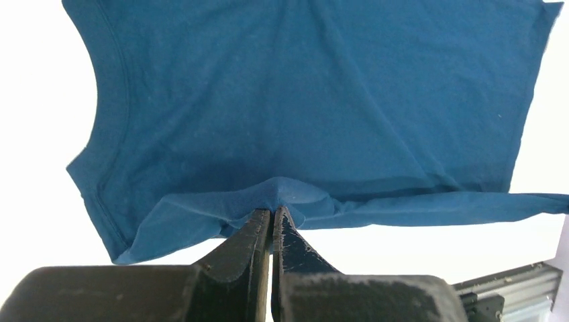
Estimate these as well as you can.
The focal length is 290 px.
Given the spot at pixel 425,52 and the spot at pixel 483,155, return the one closer to the camera. -> Between the spot at pixel 425,52 and the spot at pixel 483,155, the one closer to the camera is the spot at pixel 425,52.
As seen in the photo, which lies farther from the camera: the spot at pixel 117,211 or the spot at pixel 537,44? -> Of the spot at pixel 117,211 and the spot at pixel 537,44, the more remote from the camera is the spot at pixel 537,44.
quick q: the spot at pixel 532,114 farther from cam than the spot at pixel 86,220? Reply YES or NO. -> YES
Where along the depth axis is the spot at pixel 487,293, counting from the camera? -> The camera is separated from the spot at pixel 487,293 by 536 mm.
